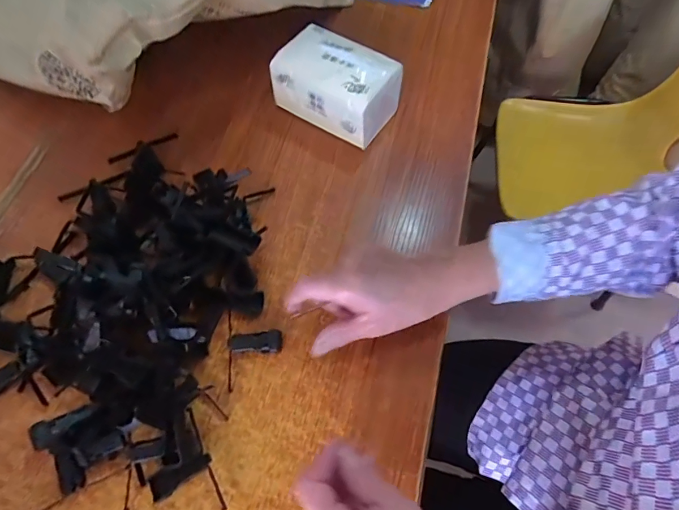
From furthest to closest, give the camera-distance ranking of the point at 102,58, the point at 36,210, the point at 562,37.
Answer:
1. the point at 562,37
2. the point at 36,210
3. the point at 102,58

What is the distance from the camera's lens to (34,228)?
447mm

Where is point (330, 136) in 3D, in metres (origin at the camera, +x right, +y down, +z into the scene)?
(-0.011, -0.146, 0.508)

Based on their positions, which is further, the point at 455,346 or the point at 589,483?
the point at 455,346

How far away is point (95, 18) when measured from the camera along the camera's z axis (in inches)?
14.13

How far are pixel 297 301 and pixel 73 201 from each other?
0.994 feet

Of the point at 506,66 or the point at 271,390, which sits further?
the point at 506,66

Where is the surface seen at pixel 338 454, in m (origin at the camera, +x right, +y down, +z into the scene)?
(-0.001, 0.142, 0.291)

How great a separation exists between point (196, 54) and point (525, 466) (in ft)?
1.98

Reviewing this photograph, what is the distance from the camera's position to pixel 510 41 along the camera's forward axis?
1035 millimetres

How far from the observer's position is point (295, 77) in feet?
1.53

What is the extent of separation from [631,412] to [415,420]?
0.18 meters

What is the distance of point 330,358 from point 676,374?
26.1 centimetres

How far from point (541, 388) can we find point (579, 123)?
68.3cm

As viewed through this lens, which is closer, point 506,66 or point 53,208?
point 53,208

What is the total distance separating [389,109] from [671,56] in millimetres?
862

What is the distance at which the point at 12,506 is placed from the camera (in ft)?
1.09

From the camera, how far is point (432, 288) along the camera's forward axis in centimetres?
34.8

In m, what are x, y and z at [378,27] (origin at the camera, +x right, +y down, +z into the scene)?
(0.060, -0.346, 0.624)

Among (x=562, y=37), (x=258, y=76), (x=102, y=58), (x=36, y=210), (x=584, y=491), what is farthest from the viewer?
(x=562, y=37)

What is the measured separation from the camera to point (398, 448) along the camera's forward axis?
350mm

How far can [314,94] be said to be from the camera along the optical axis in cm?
46.7

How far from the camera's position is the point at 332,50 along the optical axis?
1.500ft
